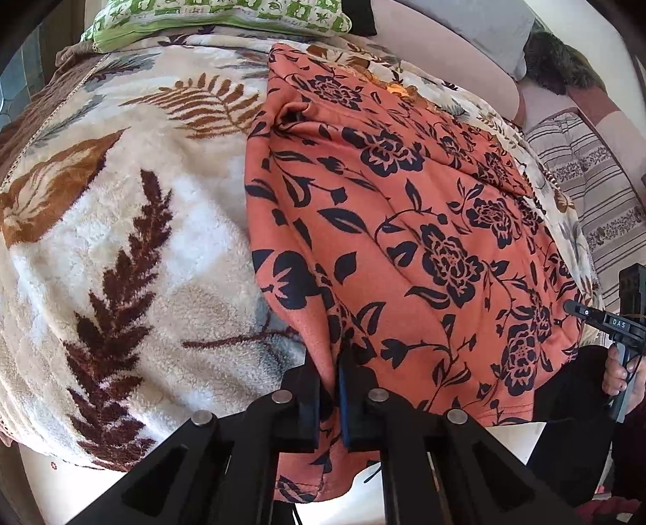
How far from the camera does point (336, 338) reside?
0.103 meters

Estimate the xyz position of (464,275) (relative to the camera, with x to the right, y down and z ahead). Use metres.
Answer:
(0.115, 0.009, 0.186)

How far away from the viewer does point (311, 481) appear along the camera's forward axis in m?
0.090

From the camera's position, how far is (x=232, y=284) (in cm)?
13.0

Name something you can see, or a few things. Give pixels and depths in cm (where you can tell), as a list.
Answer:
- orange garment [409,225]: 18.8 cm
- green pillow [225,8]
- striped cushion [593,188]
- leaf-print blanket [115,225]: 12.1 cm

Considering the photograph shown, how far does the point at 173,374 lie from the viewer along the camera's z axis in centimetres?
10.3

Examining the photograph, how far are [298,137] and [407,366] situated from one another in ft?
0.626

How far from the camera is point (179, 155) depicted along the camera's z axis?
144 mm

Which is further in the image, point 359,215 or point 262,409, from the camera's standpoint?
point 359,215

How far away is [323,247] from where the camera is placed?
152 millimetres

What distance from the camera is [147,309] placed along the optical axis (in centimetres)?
11.0

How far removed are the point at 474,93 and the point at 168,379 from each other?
0.935m

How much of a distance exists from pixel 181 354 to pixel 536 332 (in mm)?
301

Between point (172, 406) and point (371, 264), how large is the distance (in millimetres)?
139

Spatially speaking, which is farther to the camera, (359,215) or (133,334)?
(359,215)

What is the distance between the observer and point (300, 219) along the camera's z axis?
0.504ft

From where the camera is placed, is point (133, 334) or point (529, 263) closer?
point (133, 334)

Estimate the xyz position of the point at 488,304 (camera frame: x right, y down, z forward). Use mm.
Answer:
(142, 34, 185)
